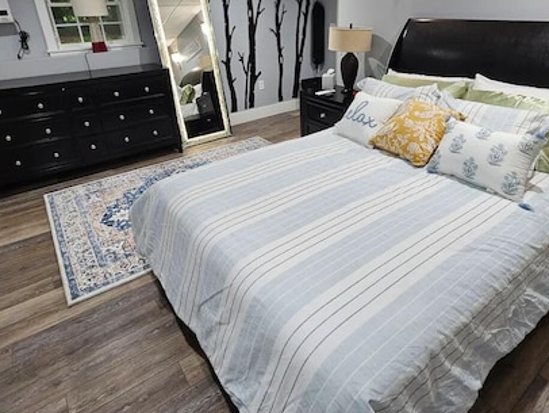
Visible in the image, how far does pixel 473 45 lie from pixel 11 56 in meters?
4.00

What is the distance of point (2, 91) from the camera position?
116 inches

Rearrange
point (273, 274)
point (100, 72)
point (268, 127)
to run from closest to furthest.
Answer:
point (273, 274)
point (100, 72)
point (268, 127)

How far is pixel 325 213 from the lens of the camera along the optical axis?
1.53 metres

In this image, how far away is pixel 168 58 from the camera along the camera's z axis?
3773 millimetres

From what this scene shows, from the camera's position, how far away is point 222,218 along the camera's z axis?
155cm

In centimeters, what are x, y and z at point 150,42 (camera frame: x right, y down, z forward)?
(-140, -188, 394)

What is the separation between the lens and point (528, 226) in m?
1.38

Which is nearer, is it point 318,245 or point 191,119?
point 318,245

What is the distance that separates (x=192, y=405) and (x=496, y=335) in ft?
3.94

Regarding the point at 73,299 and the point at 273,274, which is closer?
the point at 273,274

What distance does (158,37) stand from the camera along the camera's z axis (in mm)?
3686

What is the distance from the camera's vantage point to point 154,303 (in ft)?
6.83

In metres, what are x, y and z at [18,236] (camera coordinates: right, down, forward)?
(-1.82, 0.19, 2.72)

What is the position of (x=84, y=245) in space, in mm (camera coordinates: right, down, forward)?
(-1261, 240, 2532)

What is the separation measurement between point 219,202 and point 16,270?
1583mm

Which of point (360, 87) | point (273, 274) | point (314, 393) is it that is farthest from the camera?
point (360, 87)

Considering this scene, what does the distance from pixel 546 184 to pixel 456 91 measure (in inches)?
30.8

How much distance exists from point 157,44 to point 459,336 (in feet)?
12.7

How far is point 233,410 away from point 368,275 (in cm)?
84

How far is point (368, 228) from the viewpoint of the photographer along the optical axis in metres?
1.42

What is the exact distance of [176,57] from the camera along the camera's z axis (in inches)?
152

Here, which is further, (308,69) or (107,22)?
(308,69)
